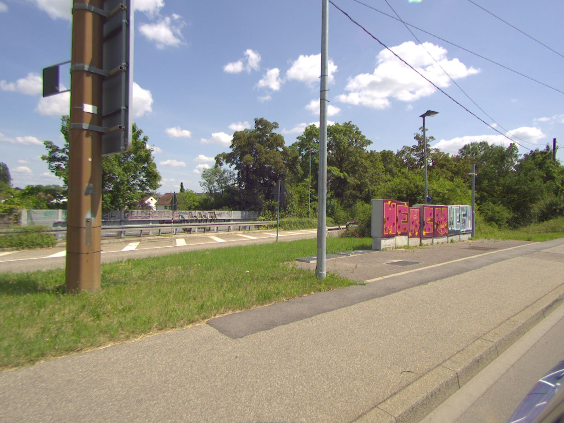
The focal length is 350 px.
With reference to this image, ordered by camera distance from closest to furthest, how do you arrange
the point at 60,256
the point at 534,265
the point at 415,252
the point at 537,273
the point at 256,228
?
the point at 537,273 < the point at 534,265 < the point at 415,252 < the point at 60,256 < the point at 256,228

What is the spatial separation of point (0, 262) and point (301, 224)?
91.0 feet

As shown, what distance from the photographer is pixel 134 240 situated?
789 inches

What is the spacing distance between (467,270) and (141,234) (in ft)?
64.8

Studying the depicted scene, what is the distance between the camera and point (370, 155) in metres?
48.0

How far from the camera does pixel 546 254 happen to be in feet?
34.2

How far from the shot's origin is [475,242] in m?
13.2

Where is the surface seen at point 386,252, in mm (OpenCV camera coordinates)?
(2873, 1091, 9761)

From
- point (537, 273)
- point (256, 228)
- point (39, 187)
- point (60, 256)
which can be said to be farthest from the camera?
point (256, 228)

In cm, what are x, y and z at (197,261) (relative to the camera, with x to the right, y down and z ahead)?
(-214, 120, 872)

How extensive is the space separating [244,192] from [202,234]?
8386 mm

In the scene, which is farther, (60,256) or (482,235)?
(482,235)

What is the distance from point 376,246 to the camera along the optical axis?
10.6 metres

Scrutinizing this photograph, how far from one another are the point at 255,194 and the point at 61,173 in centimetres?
1694

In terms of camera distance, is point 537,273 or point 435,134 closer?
point 537,273

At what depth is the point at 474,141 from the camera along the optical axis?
73858mm

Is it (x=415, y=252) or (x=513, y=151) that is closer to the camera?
(x=415, y=252)

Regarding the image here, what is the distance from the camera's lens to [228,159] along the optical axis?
31.2 metres

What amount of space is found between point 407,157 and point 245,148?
54.6 ft

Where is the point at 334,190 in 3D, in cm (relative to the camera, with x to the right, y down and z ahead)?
(711, -275, 4778)

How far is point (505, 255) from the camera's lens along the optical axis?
379 inches

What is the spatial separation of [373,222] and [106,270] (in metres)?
7.38

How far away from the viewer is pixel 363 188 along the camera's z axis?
48138mm
